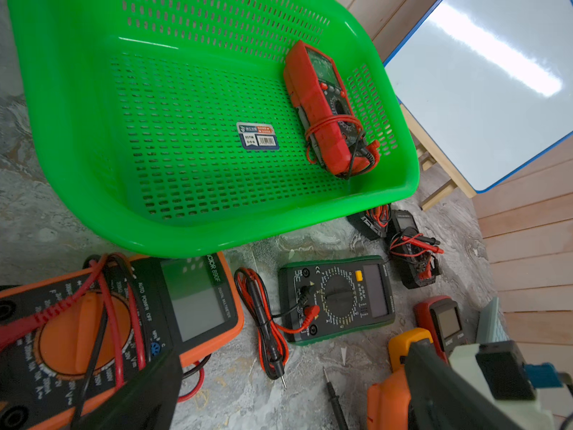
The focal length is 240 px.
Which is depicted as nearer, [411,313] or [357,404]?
[357,404]

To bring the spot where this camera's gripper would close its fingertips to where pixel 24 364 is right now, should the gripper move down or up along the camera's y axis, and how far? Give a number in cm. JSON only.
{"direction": "down", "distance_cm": 2.0}

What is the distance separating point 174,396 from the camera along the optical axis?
94 mm

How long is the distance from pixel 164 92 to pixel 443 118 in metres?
0.40

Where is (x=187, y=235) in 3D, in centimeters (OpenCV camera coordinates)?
(-5.6, 1.1, 13.8)

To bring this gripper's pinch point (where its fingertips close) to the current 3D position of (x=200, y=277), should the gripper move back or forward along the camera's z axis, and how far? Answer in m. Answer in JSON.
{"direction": "forward", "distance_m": 0.093}

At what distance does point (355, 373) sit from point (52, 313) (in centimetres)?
28.8

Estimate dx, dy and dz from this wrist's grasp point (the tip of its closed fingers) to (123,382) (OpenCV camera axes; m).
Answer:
(-0.096, 0.037, 0.043)

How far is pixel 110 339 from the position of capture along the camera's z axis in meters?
0.14

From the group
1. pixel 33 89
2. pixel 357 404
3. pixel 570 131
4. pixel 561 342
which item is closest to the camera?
pixel 33 89

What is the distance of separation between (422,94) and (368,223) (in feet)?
0.68

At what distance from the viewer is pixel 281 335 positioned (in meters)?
0.23

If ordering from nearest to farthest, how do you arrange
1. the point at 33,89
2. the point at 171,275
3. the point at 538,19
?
the point at 33,89 < the point at 171,275 < the point at 538,19

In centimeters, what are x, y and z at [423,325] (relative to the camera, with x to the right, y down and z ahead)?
(21.0, 15.8, 35.9)

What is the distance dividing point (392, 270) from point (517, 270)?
44.8cm

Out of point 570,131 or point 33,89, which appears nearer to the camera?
point 33,89

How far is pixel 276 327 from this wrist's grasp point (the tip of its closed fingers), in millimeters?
142

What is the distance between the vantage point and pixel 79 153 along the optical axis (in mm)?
126

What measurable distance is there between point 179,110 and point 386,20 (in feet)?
1.29

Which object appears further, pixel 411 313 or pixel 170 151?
pixel 411 313

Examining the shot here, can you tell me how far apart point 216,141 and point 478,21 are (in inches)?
14.58

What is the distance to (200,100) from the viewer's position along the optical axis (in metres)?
0.28

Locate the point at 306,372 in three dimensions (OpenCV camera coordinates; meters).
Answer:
(0.021, 0.156, 0.252)

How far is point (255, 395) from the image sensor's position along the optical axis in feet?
0.72

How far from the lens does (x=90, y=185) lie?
0.403 ft

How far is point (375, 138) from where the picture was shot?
13.49 inches

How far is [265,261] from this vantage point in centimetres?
26.5
